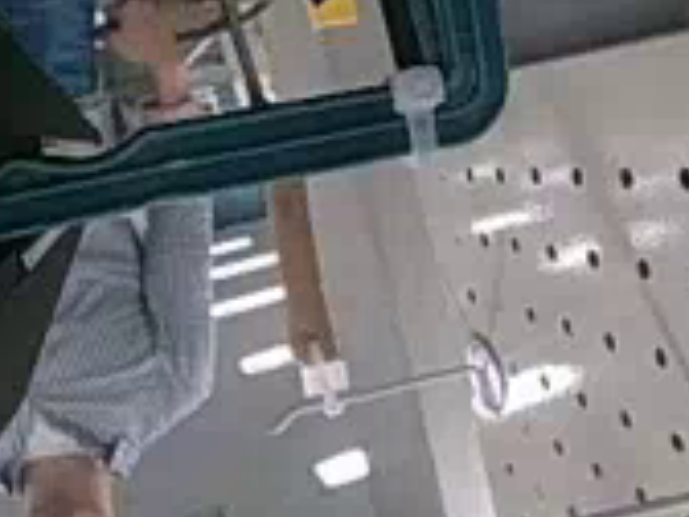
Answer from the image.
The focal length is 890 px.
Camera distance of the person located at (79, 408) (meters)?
1.401 m from the camera.
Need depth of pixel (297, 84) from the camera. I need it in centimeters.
Maybe 256.6 cm.
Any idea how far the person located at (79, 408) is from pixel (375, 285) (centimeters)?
129.7 cm or so.
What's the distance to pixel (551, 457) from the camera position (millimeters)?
Its depth is about 372 mm.
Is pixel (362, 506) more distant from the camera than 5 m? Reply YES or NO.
NO
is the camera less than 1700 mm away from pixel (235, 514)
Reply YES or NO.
NO
